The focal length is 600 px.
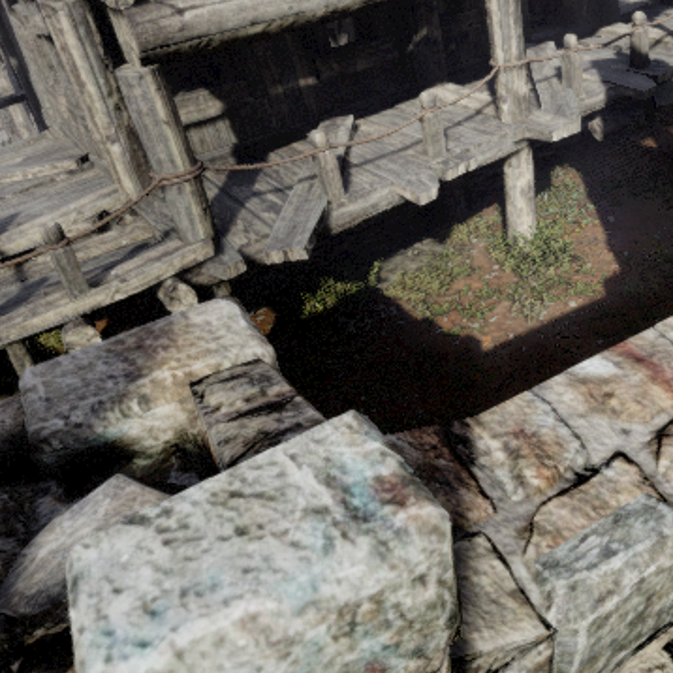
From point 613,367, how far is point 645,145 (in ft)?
36.2

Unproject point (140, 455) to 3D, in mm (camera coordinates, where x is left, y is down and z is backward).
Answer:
(499, 312, -1616)

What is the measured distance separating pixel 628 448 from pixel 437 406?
4760 millimetres

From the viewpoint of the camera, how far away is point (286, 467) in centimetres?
88

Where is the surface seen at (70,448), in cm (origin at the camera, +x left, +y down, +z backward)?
(64, 28, -156)

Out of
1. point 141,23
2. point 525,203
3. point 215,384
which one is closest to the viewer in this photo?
point 215,384

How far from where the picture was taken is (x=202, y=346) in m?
1.75

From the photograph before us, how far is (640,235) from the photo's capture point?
29.2 feet

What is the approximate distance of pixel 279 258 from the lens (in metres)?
6.37

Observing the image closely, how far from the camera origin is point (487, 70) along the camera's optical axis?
1031cm

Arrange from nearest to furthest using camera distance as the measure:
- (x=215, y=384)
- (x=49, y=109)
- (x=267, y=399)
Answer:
(x=267, y=399), (x=215, y=384), (x=49, y=109)

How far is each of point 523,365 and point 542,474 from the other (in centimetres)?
516

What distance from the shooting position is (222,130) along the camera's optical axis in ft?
27.8

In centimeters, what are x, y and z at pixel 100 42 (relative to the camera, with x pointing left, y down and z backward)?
(263, -332, -726)

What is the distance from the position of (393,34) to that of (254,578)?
956cm

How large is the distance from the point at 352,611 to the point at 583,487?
5.45 ft

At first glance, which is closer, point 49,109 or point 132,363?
point 132,363

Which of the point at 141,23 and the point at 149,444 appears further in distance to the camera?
the point at 141,23

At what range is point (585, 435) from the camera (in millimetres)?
2257

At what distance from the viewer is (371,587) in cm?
73

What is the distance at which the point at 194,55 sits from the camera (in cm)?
608

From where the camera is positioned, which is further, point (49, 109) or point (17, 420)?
point (49, 109)

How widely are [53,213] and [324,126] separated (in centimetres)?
368
